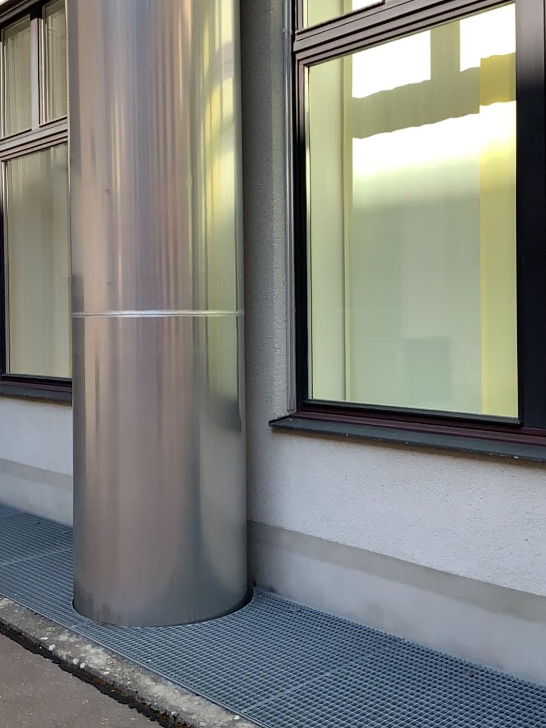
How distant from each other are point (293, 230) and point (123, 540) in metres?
1.64

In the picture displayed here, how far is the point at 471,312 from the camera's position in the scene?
12.5 feet

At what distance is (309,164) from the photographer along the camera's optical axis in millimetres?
4092

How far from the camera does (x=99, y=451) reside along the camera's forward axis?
3549mm

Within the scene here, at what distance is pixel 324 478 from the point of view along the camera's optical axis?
12.4 feet

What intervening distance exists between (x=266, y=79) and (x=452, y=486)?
2139 mm

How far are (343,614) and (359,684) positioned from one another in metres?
0.70

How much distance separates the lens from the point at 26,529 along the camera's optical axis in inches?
197

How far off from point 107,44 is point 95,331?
1.21m

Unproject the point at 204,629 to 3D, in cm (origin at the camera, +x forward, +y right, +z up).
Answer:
(355, -29, -111)

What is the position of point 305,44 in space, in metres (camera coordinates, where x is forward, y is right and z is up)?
(3.98, 0.16, 1.56)

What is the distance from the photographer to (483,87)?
12.1 ft

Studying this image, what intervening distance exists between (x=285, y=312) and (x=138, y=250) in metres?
0.85

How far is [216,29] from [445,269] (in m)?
1.54

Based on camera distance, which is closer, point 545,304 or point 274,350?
point 545,304

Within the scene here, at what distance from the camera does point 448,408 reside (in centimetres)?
390

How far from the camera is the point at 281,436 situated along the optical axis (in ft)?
13.1

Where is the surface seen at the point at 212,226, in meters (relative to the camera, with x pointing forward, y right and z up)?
(3.82, -0.28, 0.64)

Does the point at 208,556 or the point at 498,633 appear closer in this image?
the point at 498,633

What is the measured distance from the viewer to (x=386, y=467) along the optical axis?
3528mm

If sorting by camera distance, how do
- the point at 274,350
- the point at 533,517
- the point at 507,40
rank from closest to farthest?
the point at 533,517 < the point at 507,40 < the point at 274,350

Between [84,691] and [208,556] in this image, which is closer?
[84,691]

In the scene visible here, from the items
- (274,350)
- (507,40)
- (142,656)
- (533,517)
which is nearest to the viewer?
(533,517)
